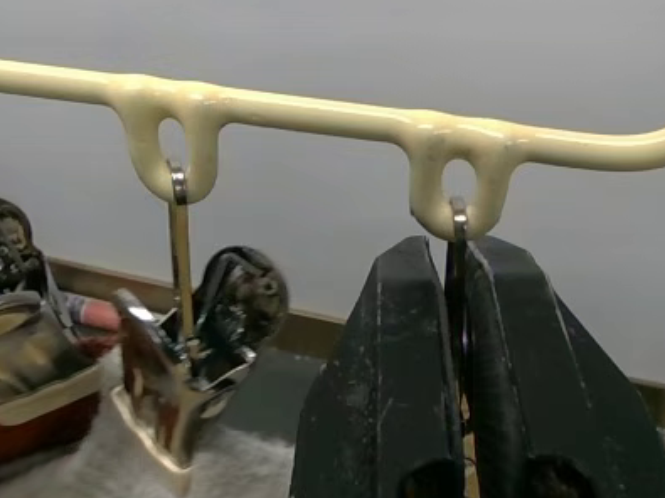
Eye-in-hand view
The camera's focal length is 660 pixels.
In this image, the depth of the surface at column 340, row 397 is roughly 0.070 metres.
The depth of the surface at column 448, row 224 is 0.099 metres.
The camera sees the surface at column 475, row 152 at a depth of 0.095 metres.
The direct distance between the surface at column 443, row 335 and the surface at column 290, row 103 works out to 0.046 metres.
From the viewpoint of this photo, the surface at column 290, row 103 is 0.101 metres away.
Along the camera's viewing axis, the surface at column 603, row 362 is 0.070 metres out.
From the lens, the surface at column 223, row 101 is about 0.101 metres away.
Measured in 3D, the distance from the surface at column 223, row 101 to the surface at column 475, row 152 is 0.039 metres.
